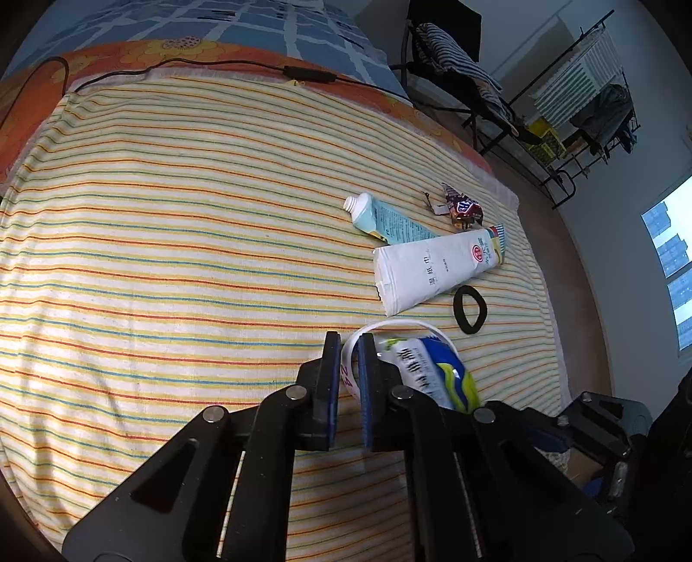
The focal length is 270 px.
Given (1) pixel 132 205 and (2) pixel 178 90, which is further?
(2) pixel 178 90

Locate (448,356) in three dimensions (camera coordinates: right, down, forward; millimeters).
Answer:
(53, 44, 129)

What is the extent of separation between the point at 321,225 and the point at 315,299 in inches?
1.85

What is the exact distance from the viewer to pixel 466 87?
2.076ft

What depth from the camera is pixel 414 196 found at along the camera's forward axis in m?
0.219

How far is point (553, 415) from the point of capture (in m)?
0.230

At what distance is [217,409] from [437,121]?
1647 millimetres

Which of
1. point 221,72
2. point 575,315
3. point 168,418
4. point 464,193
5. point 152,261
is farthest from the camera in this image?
point 575,315

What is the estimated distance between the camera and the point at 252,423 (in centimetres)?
6.6

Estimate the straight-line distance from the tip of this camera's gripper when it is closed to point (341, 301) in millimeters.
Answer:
24

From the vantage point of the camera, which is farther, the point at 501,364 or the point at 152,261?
the point at 501,364

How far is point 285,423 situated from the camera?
64 millimetres

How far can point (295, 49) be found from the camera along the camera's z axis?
1.119 ft

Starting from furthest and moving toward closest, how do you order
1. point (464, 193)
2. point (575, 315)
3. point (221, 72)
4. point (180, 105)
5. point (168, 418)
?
point (575, 315) → point (464, 193) → point (221, 72) → point (180, 105) → point (168, 418)

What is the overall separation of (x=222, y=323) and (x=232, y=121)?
5.51 inches

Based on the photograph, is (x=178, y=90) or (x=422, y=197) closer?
(x=178, y=90)

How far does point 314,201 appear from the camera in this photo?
0.162 m

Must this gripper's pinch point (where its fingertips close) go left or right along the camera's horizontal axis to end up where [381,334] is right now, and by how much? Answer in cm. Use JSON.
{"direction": "right", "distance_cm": 1.9}

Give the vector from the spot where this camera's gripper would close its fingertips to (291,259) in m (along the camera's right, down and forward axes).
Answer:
(-0.029, -0.042, 0.008)

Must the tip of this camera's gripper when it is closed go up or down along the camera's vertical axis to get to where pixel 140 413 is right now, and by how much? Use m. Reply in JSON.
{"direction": "down", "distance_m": 0.024}

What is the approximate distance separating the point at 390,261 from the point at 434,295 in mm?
45

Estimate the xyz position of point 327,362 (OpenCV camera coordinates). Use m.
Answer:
(-0.007, 0.032, 0.094)

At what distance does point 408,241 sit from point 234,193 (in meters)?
0.116

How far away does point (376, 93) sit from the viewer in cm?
33.6

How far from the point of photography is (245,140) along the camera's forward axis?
15.3cm

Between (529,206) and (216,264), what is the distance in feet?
6.629

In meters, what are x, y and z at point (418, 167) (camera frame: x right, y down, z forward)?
(0.071, -0.106, 0.244)
